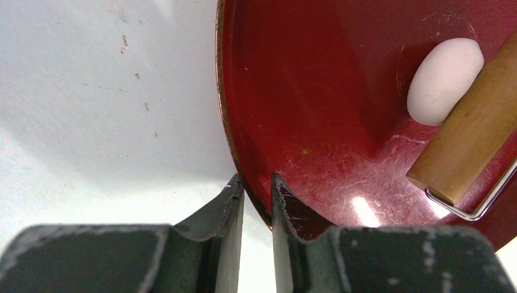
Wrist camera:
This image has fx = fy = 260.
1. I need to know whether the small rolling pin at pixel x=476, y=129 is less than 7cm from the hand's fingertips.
nope
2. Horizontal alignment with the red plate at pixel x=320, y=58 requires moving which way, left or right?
right
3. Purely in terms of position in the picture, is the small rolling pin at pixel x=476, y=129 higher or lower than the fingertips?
higher
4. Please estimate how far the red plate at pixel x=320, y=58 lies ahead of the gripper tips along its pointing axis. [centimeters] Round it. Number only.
5
